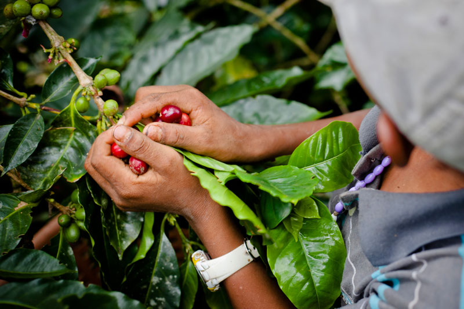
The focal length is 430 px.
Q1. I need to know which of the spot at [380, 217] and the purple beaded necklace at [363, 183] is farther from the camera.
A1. purple beaded necklace at [363, 183]

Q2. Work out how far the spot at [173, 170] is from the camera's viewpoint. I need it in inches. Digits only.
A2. 15.0

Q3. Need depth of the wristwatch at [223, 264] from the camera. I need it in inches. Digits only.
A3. 15.8

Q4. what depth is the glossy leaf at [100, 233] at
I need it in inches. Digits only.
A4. 17.1

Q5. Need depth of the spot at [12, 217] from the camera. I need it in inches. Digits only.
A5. 15.8

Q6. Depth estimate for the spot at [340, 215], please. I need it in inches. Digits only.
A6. 17.4

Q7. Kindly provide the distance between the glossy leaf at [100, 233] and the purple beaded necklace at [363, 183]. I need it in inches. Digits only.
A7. 10.6

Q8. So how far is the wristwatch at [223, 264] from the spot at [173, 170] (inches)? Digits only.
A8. 4.0

